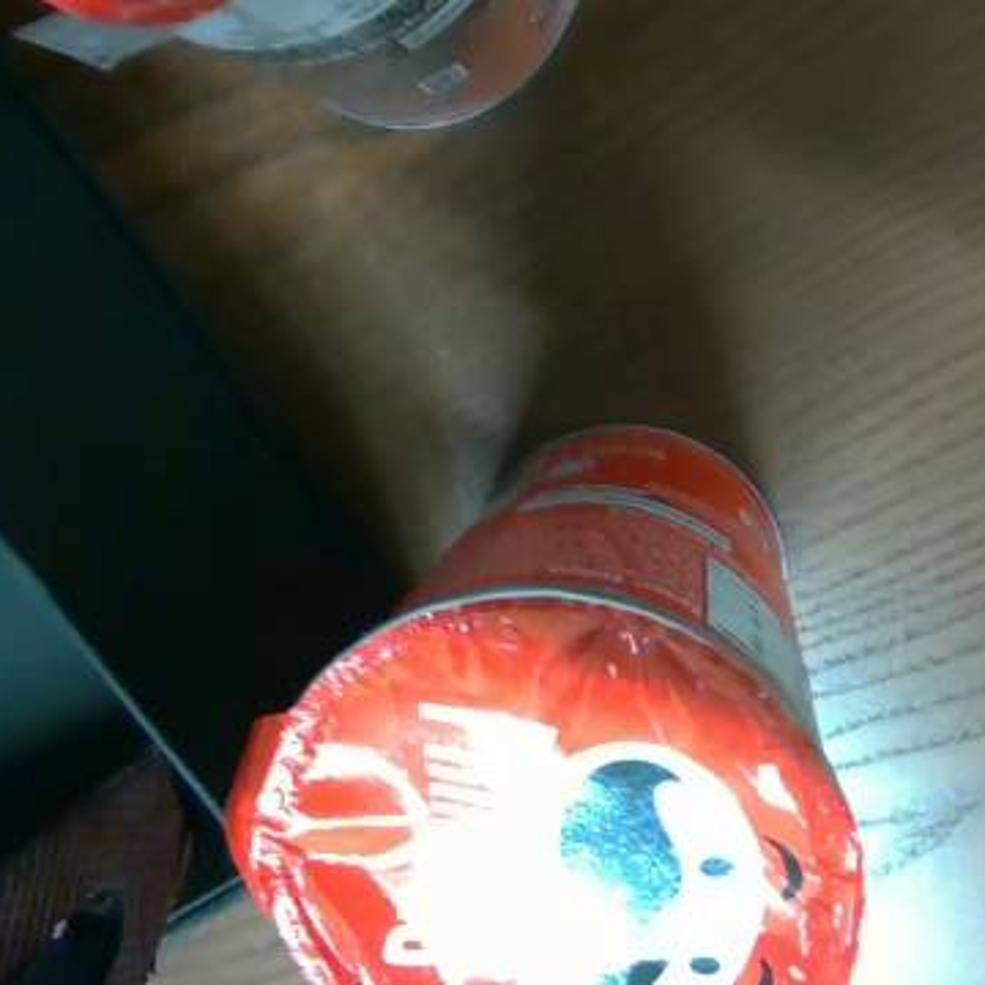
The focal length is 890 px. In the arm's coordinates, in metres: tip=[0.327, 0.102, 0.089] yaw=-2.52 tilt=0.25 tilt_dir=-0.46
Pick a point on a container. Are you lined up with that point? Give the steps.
Container: pixel (540, 808)
Going straight down, the gripper lands at: (598, 797)
Error right in the image ≈ -0.008 m
Error up in the image ≈ -0.002 m
Image right, in the arm's axes = (cos(yaw), sin(yaw)) = (cos(-2.52), sin(-2.52)) = (-0.813, -0.582)
Image up, in the arm's axes = (-sin(yaw), cos(yaw)) = (0.582, -0.813)
Move = error right × image right + error up × image up = -0.008 × (-0.813, -0.582) + (-0.002) × (0.582, -0.813) = (0.005, 0.006) m
Goal = tip + move = (0.327, 0.102) + (0.005, 0.006) = (0.332, 0.108) m
Distance to move = √(0.005² + 0.006²) = 0.008 m
Lined up (within 0.02 m)? 0.008 < 0.02, so yes
